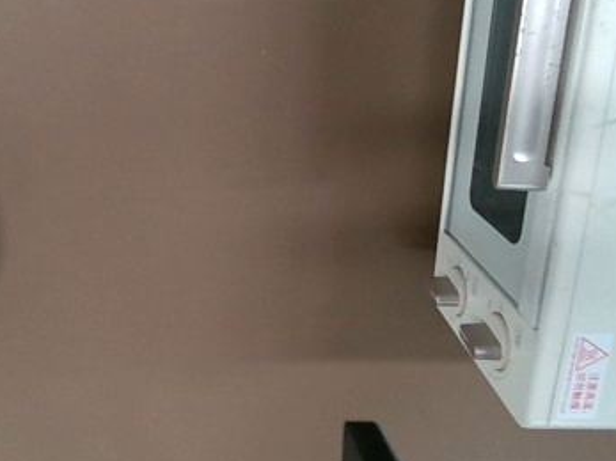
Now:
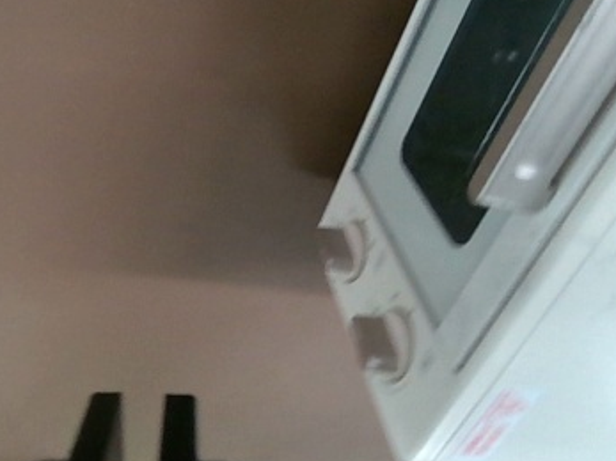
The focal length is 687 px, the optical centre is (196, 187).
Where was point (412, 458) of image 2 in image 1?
[529, 420]
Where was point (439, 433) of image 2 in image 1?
[541, 391]
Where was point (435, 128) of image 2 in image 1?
[486, 171]
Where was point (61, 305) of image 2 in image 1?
[236, 398]
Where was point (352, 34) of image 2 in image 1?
[417, 131]
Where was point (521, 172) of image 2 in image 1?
[518, 157]
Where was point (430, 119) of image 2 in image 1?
[481, 167]
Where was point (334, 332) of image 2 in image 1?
[483, 400]
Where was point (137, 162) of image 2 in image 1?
[276, 260]
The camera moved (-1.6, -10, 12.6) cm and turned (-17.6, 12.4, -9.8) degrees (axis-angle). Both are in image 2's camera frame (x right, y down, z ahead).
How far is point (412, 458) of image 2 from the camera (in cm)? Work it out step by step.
In image 1: (529, 420)
Lens distortion: small
Corrected for the turn = (529, 420) rotated by (17.6, -12.4, 9.8) degrees = (325, 227)
Shift in y = 227 - 458 = -231 px
Pixels from centre = 227 - 187 = 40 px
Depth = (focal length * move down - pixels from centre * move ahead) / shift = (687 * (-10) - 40 * 12.6) / (-231) = (-6870 - 504) / (-231) = -7374 / (-231) = 31.9 cm
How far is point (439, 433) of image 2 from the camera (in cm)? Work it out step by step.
In image 1: (541, 391)
Lens distortion: small
Corrected for the turn = (541, 391) rotated by (17.6, -12.4, 9.8) degrees = (342, 205)
Shift in y = 205 - 433 = -228 px
Pixels from centre = 205 - 187 = 18 px
Depth = (focal length * move down - pixels from centre * move ahead) / shift = (687 * (-10) - 18 * 12.6) / (-228) = (-6870 - 226.8) / (-228) = -7096.8 / (-228) = 31.1 cm
